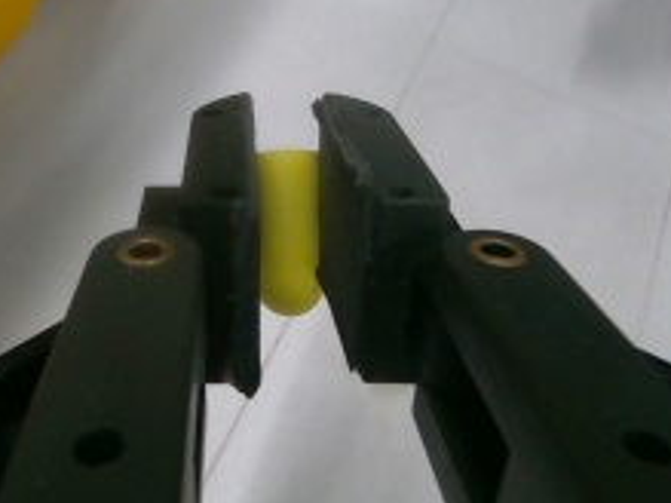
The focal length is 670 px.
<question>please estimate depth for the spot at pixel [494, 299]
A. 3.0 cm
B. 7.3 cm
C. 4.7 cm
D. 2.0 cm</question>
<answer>B</answer>
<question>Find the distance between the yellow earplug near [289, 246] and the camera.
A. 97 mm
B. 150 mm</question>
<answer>A</answer>
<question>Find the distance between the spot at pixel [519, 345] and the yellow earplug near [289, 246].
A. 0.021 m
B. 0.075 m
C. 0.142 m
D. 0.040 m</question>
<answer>D</answer>
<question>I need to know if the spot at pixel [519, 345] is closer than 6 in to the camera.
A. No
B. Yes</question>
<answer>B</answer>
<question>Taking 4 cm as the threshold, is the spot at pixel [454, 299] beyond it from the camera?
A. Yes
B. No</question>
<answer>A</answer>
